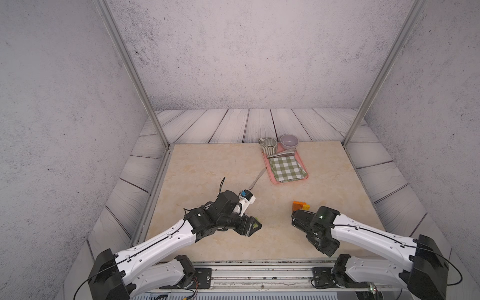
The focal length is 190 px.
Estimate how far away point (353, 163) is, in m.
1.190
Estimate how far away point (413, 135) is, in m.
0.764
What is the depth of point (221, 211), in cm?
57.0
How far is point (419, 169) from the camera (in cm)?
74.2
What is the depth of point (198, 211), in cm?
57.3
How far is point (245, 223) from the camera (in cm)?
63.5
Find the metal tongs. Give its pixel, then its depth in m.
(286, 153), 1.126 m
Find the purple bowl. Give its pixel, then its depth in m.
(288, 141), 1.205 m
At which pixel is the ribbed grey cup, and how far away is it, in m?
(269, 146), 1.129 m
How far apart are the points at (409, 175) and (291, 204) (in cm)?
50.8
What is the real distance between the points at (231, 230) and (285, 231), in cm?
25.0
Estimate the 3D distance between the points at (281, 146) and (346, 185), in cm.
42.9
